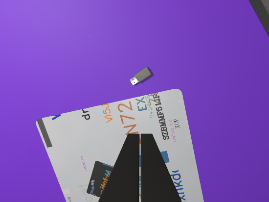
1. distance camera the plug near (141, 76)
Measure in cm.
That's 33.0 cm.
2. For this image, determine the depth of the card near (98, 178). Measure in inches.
That's 15.9 in.
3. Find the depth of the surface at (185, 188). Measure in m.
Roughly 0.385 m.
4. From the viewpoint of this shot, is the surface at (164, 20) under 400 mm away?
Yep.
